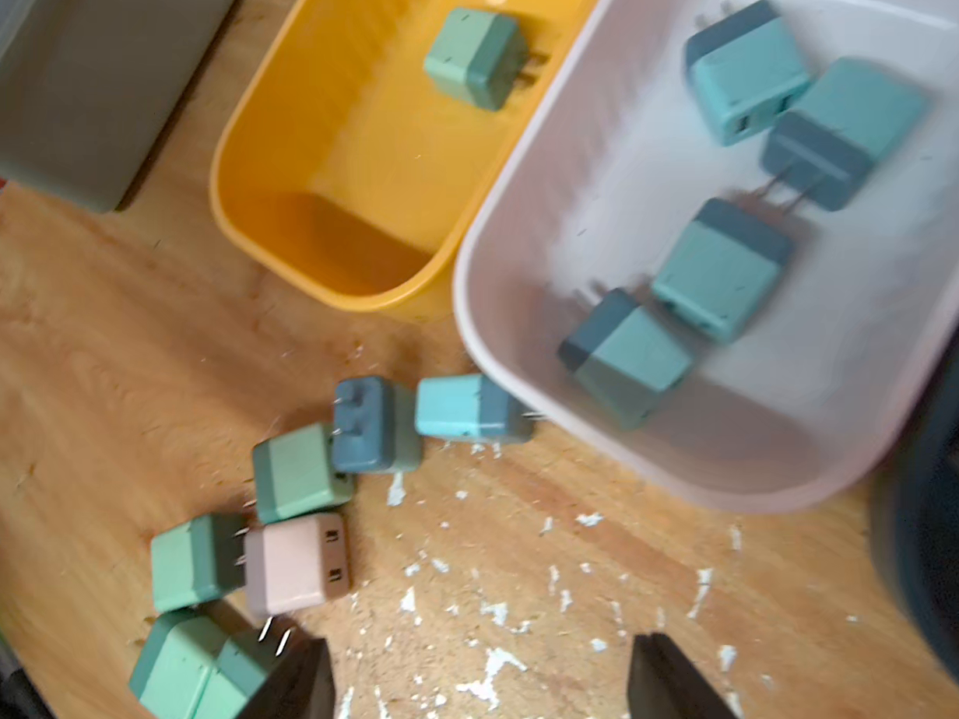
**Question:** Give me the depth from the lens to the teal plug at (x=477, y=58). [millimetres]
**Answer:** 285

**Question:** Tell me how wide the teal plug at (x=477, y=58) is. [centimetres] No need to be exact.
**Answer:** 5

